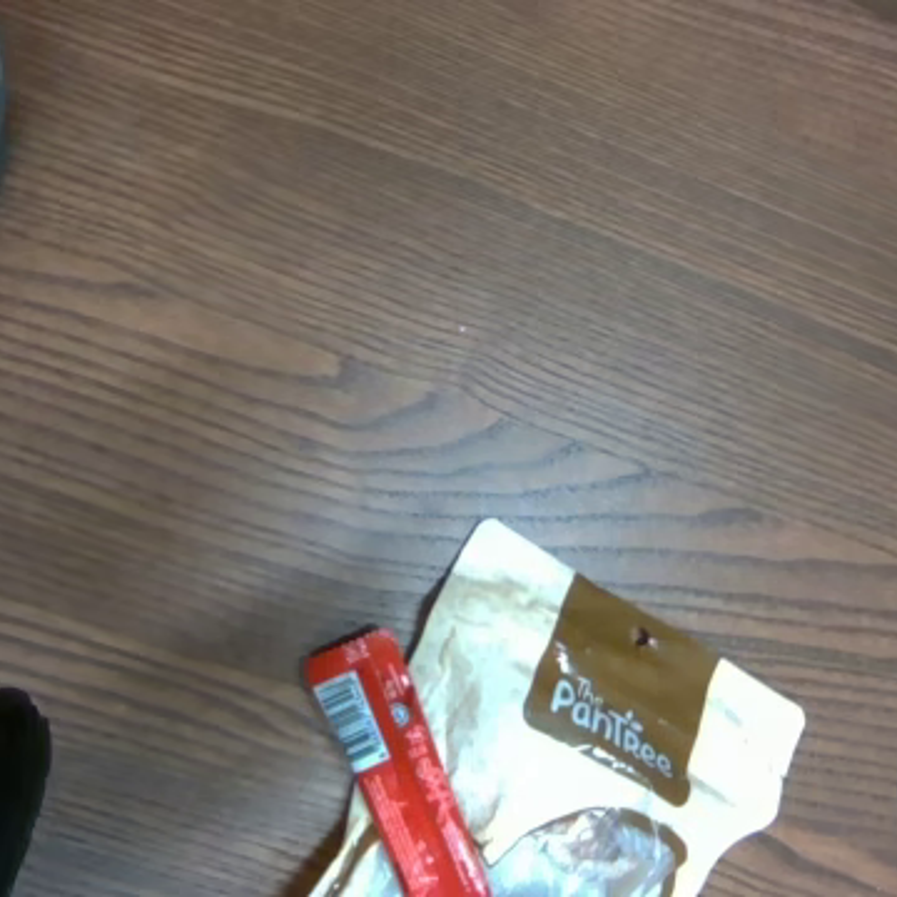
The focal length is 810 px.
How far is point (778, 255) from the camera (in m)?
0.362
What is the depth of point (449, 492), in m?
0.316
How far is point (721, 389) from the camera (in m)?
0.347
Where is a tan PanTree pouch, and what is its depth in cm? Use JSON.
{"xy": [616, 743], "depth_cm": 29.2}
